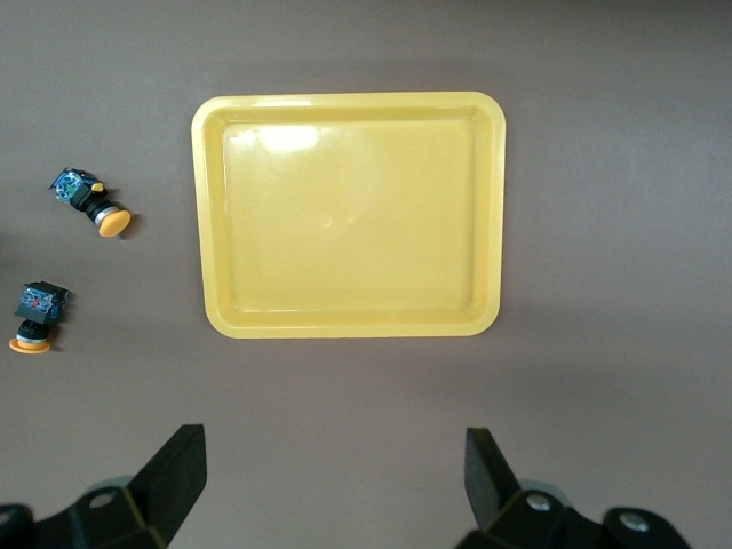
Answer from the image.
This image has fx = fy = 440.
[request] Point column 394, row 485: how much farther than point column 321, row 52 in cm? Digits only.
[reply] 9
[request] how far away is point column 260, row 79 from the camera in this shot
I need it in cm. Digits only.
[reply] 48
[request] Need depth of point column 47, row 86 from the camera. I need it in cm. Digits only.
[reply] 49
[request] From the camera, how far is point column 424, row 41 in cm? Digits only.
[reply] 48
